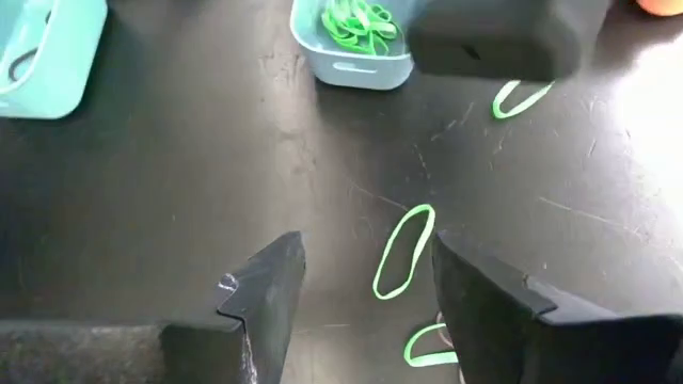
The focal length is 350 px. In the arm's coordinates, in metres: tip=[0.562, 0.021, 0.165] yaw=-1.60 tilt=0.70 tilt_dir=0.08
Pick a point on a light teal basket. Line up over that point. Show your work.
Light teal basket: at (50, 28)
Where the gripper would land: (375, 287)
Error right in the picture ≈ -0.254 m
Error up in the picture ≈ 0.196 m
Picture right, in the arm's axes = (cos(yaw), sin(yaw)) = (cos(-1.60), sin(-1.60)) = (-0.029, -1.000)
Picture up, in the arm's axes = (-sin(yaw), cos(yaw)) = (1.000, -0.029)
Move = error right × picture right + error up × picture up = -0.254 × (-0.029, -1.000) + 0.196 × (1.000, -0.029) = (0.203, 0.248) m
Target = tip + move = (0.562, 0.021) + (0.203, 0.248) = (0.765, 0.269) m
Length of the move = √(0.203² + 0.248²) = 0.320 m
Lined up already (within 0.02 m)? 0.320 ≥ 0.02, so no
